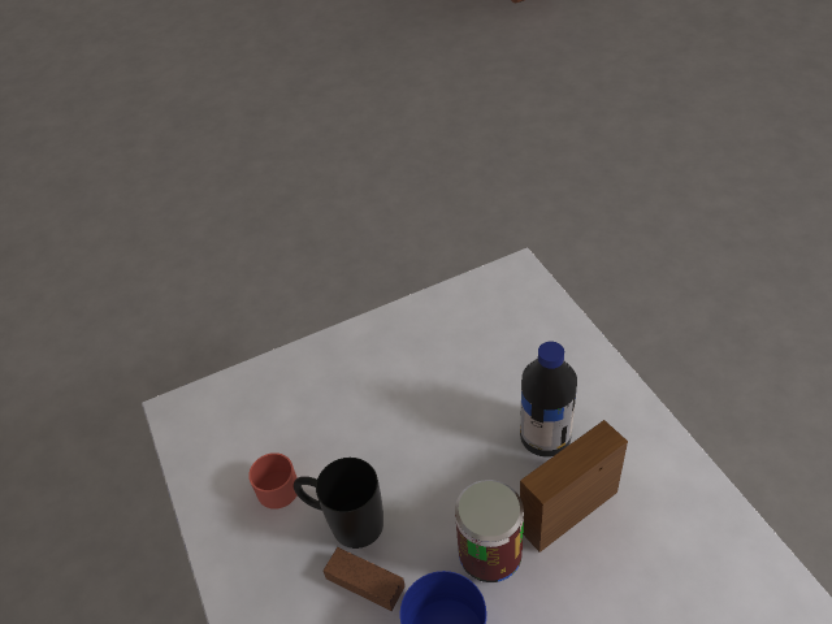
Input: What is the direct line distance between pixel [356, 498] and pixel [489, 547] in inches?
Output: 8.4
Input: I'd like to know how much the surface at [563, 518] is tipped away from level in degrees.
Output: 90
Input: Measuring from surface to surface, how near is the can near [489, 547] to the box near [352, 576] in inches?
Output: 2.7
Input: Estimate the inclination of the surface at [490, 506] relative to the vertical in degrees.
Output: 90
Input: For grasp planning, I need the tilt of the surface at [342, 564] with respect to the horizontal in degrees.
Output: 0
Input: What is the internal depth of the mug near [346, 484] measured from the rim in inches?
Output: 3.7
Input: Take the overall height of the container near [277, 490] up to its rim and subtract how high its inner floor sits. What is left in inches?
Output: 1.6
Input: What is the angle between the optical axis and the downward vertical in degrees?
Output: 42
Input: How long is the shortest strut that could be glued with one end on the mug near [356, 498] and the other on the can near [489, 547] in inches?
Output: 3.7
